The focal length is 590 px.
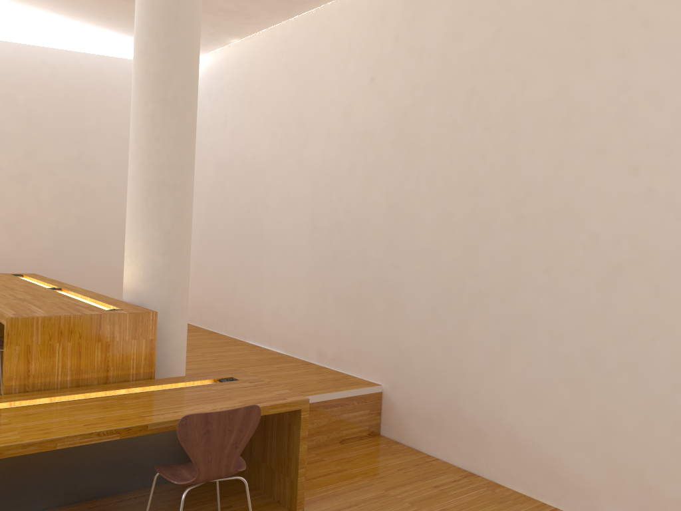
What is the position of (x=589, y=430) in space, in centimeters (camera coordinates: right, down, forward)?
(135, 94, 319)

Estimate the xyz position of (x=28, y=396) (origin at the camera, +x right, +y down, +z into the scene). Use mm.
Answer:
(-1517, 685, 2871)

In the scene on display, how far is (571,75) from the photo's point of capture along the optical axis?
333cm

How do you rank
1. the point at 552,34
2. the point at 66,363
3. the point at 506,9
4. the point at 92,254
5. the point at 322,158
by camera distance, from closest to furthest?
the point at 66,363 → the point at 552,34 → the point at 506,9 → the point at 322,158 → the point at 92,254

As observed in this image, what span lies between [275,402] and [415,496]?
107 cm

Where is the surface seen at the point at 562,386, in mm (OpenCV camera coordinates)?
(1251, 735, 3316)

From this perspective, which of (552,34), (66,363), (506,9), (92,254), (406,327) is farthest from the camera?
(92,254)

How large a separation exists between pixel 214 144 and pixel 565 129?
174 inches

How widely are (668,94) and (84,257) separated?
584 centimetres

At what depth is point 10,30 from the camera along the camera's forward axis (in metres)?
6.13

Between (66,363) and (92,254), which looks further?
(92,254)

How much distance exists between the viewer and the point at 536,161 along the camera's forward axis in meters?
3.49

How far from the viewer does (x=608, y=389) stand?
3111 mm

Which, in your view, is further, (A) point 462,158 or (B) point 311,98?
(B) point 311,98

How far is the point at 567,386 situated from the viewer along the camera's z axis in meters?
3.29

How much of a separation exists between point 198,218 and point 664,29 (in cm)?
532

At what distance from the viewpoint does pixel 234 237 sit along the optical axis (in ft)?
20.8

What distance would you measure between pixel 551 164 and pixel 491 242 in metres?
0.61

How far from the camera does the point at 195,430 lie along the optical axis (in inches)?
95.3

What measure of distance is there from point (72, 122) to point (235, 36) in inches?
79.0

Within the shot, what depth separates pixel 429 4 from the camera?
165 inches

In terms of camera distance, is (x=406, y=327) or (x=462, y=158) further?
(x=406, y=327)

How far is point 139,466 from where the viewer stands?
3276mm
